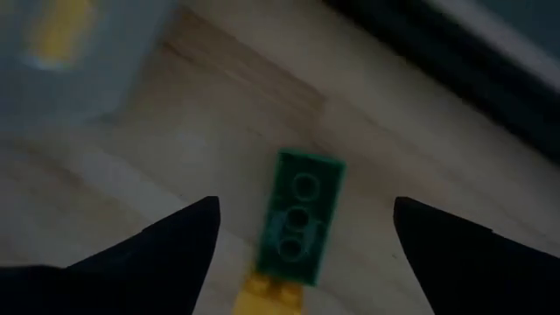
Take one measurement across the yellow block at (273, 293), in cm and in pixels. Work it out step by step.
True span ≈ 3.2 cm
Opposite edges: (239, 293), (303, 293)
Span in the image = 303 − 239 = 64 px
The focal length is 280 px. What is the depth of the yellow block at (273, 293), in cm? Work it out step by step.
Distance from the camera = focal length × true span / span in the image = 280 × 3.2 / 64 = 14.0 cm
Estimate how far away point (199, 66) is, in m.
0.158
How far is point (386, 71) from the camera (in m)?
0.153
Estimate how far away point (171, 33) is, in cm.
15.7
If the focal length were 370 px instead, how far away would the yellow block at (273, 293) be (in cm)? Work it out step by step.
Distance from the camera = focal length × true span / span in the image = 370 × 3.2 / 64 = 18.5 cm
